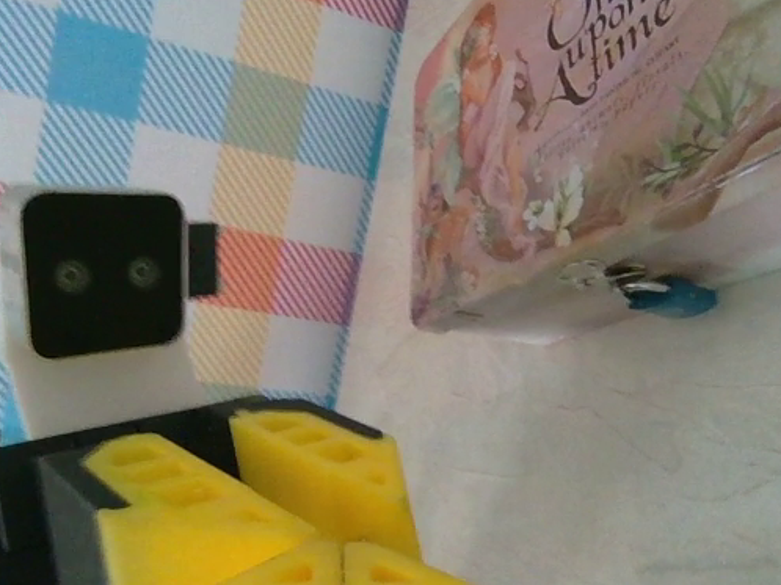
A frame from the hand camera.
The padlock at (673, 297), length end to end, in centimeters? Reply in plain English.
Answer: Roughly 4cm.
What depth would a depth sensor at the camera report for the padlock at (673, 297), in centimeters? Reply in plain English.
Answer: Somewhere near 25cm.
